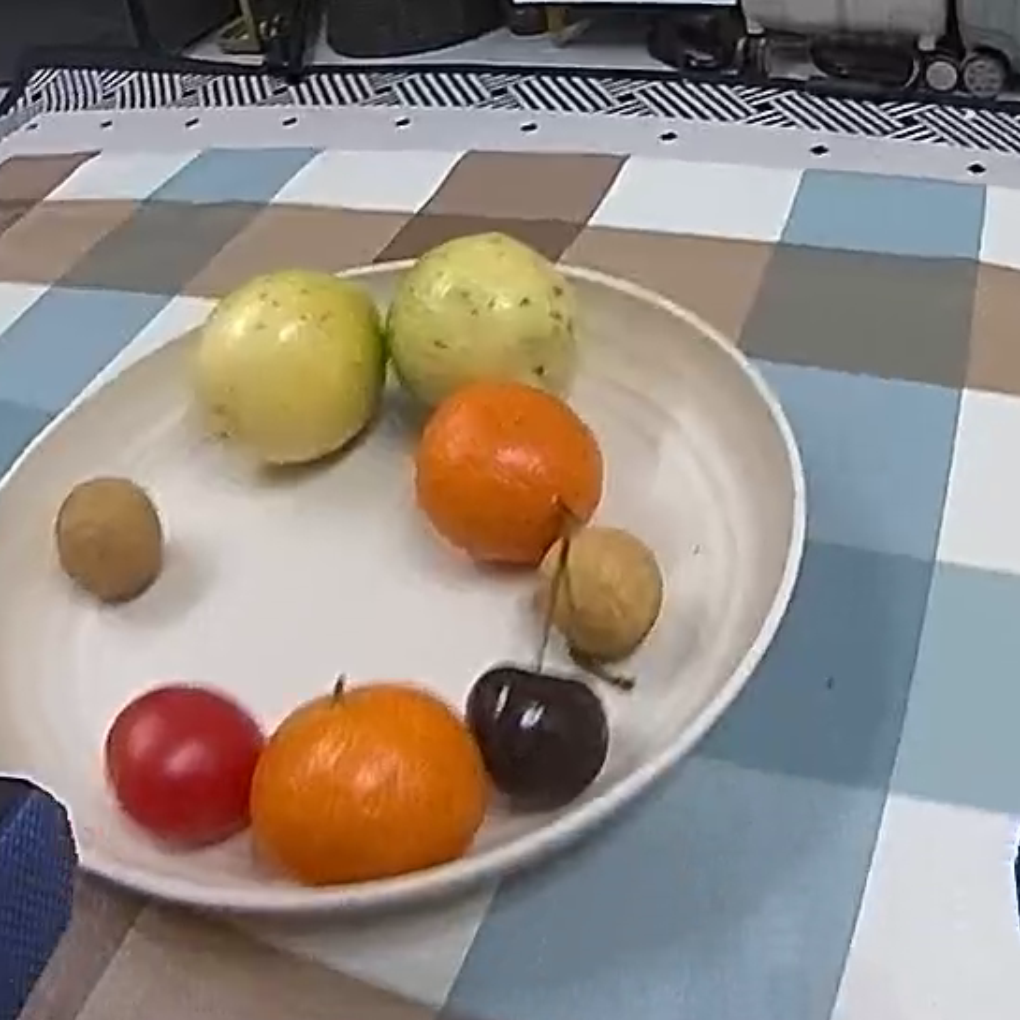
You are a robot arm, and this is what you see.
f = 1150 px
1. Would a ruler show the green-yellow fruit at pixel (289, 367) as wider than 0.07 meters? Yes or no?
no
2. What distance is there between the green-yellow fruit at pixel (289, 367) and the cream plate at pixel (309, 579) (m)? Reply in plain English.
Approximately 0.055 meters.
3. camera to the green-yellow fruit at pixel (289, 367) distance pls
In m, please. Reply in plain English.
It's 0.291 meters away.
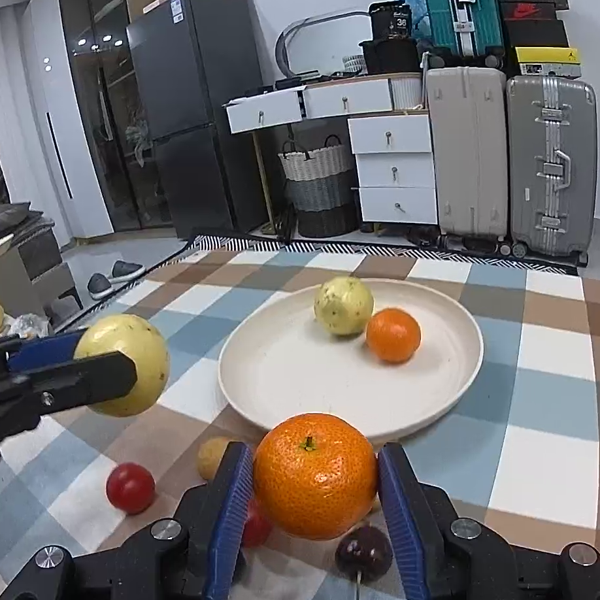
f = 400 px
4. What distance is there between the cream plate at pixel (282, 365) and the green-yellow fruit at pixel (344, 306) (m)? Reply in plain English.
Approximately 0.072 meters.
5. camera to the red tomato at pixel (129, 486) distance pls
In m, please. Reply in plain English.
It's 0.227 meters away.
